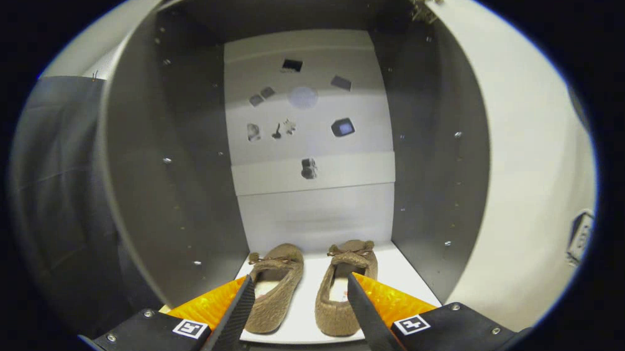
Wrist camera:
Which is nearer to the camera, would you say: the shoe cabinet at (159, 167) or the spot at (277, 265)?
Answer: The shoe cabinet at (159, 167) is nearer.
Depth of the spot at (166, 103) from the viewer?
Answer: 18.7 centimetres from the camera.
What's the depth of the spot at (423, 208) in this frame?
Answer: 29.4 centimetres.
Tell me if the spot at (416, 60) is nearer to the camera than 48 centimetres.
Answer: Yes
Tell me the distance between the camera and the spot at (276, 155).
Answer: Around 40.0 centimetres.
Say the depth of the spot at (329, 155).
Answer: Roughly 40.4 centimetres from the viewpoint.
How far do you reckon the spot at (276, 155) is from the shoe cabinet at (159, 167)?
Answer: They're about 24.3 centimetres apart.
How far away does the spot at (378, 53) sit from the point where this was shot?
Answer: The spot at (378, 53) sits about 36.9 centimetres away.
